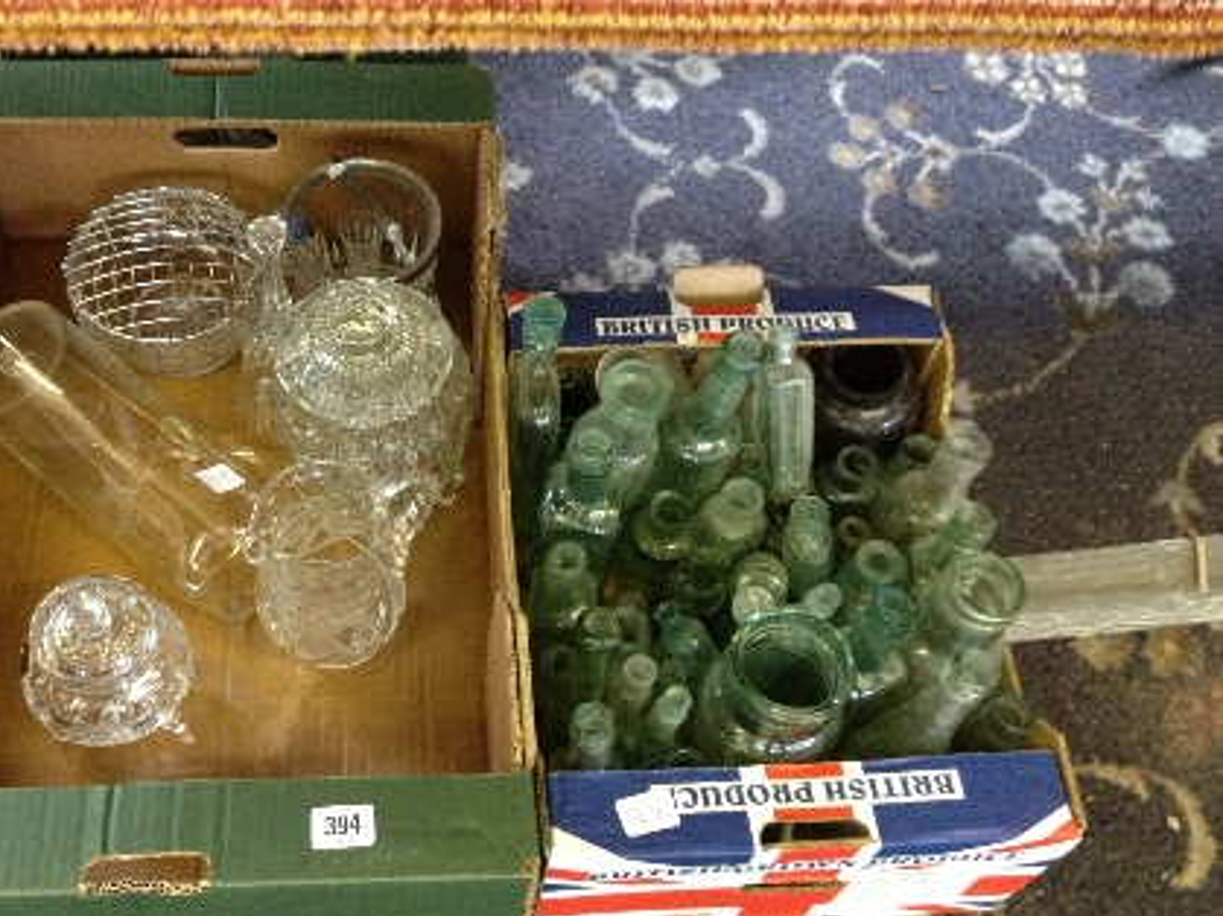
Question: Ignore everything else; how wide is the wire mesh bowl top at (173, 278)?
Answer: About 0.13 m.

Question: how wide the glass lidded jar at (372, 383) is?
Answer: About 0.15 m.

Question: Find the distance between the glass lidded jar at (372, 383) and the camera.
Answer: About 1.34 m.

